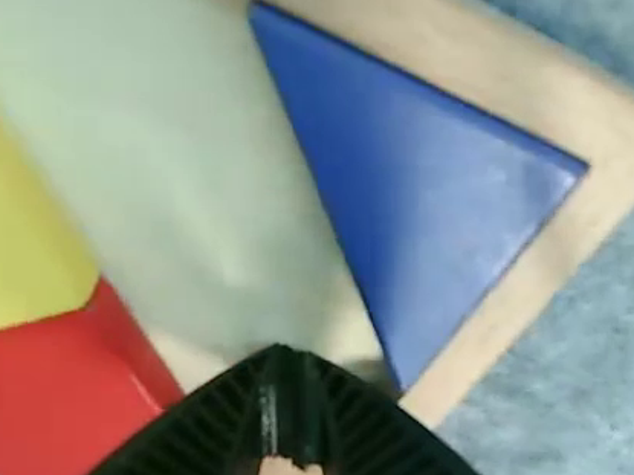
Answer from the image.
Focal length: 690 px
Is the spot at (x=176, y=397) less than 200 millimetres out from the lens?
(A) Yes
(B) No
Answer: A
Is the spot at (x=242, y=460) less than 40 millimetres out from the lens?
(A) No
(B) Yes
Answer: A
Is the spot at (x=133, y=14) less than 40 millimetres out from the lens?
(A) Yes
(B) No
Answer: B
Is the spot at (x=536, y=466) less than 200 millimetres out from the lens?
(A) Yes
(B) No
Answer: A
